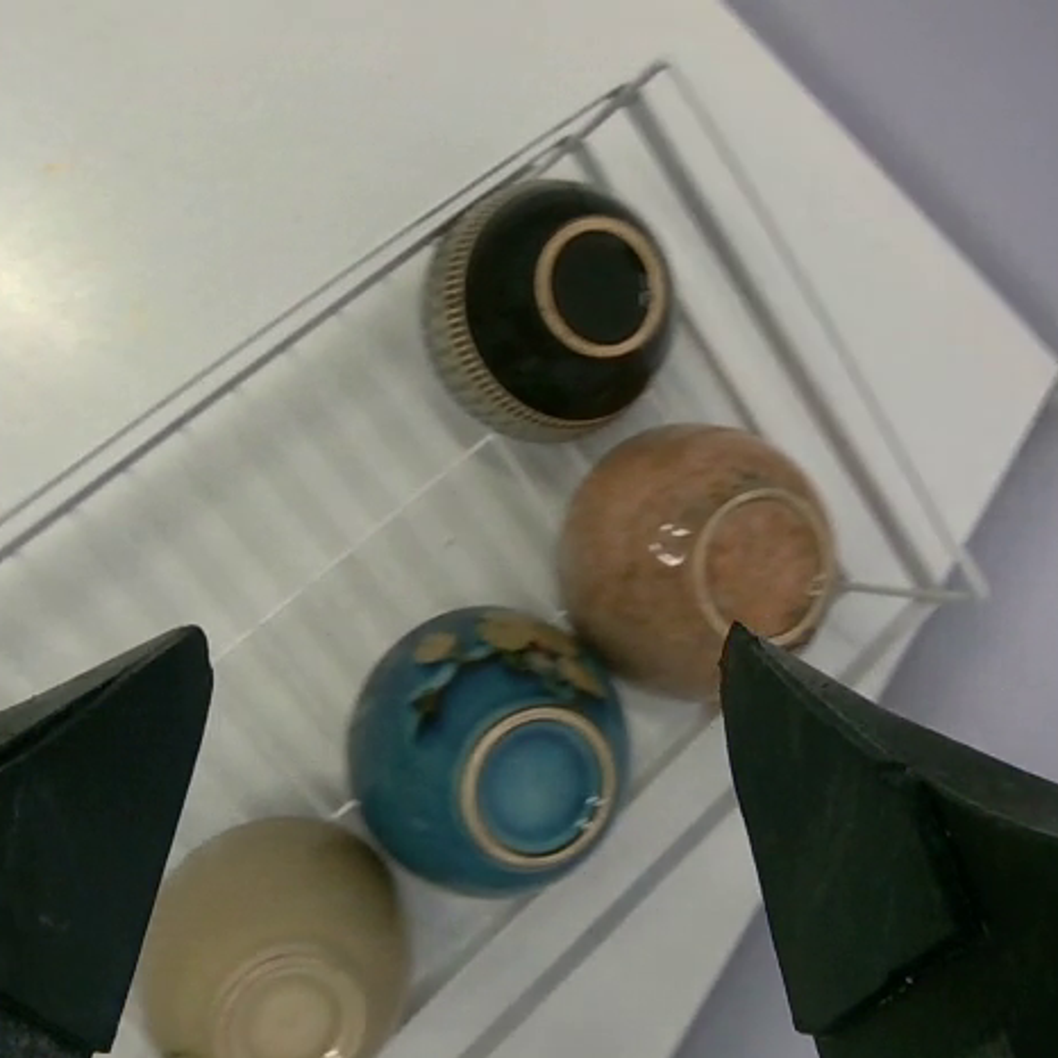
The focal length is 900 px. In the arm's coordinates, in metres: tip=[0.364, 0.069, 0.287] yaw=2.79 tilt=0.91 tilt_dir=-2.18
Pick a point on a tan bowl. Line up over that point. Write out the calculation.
Tan bowl: at (698, 532)
Where the gripper would land: (299, 575)
Offset right in the image ≈ 0.146 m
Offset up in the image ≈ 0.020 m
Image right, in the arm's axes = (cos(yaw), sin(yaw)) = (cos(2.79), sin(2.79)) = (-0.939, 0.344)
Image up, in the arm's axes = (-sin(yaw), cos(yaw)) = (-0.344, -0.939)
Move = offset right × image right + offset up × image up = 0.146 × (-0.939, 0.344) + 0.020 × (-0.344, -0.939) = (-0.144, 0.031) m
Target = tip + move = (0.364, 0.069) + (-0.144, 0.031) = (0.220, 0.100) m
Distance to move = √((-0.144)² + 0.031²) = 0.147 m
Already lined up (within 0.02 m)? 0.147 ≥ 0.02, so no
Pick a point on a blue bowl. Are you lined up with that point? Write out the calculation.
Blue bowl: at (486, 736)
Where the gripper would land: (299, 575)
Offset right in the image ≈ 0.056 m
Offset up in the image ≈ -0.055 m
Image right, in the arm's axes = (cos(yaw), sin(yaw)) = (cos(2.79), sin(2.79)) = (-0.939, 0.344)
Image up, in the arm's axes = (-sin(yaw), cos(yaw)) = (-0.344, -0.939)
Move = offset right × image right + offset up × image up = 0.056 × (-0.939, 0.344) + (-0.055) × (-0.344, -0.939) = (-0.034, 0.071) m
Target = tip + move = (0.364, 0.069) + (-0.034, 0.071) = (0.330, 0.140) m
Distance to move = √((-0.034)² + 0.071²) = 0.079 m
Lined up (within 0.02 m)? 0.079 ≥ 0.02, so no
